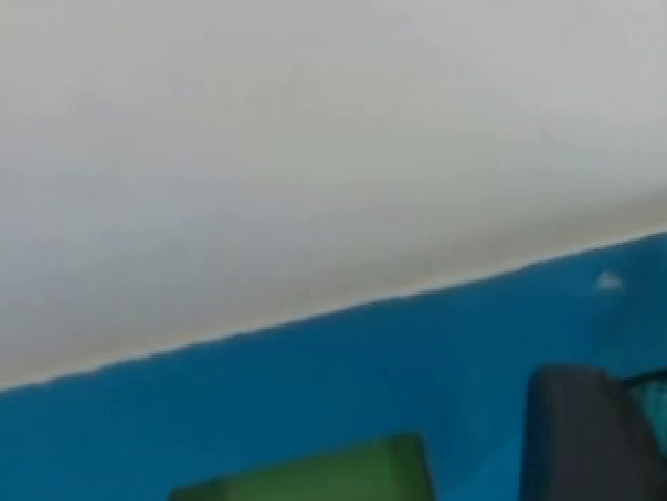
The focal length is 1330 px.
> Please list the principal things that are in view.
In view are a pale grey-white surface, a blue surface, part of a green object, a dark grey object and a small patch of teal at the right edge.
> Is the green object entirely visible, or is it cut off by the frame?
The green object is cut off by the bottom edge of the frame.
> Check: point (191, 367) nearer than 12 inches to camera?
Yes
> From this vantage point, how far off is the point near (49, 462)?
In this image, the depth of the point near (49, 462) is roughly 5.0 inches.
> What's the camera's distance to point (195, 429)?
From the lens, point (195, 429) is about 5.0 inches away.
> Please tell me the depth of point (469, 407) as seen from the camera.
The camera is separated from point (469, 407) by 5.1 inches.
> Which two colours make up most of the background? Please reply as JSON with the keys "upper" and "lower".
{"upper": "greyish white", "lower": "blue"}
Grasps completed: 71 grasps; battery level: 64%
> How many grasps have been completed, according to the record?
According to the record, 71 grasps have been completed.
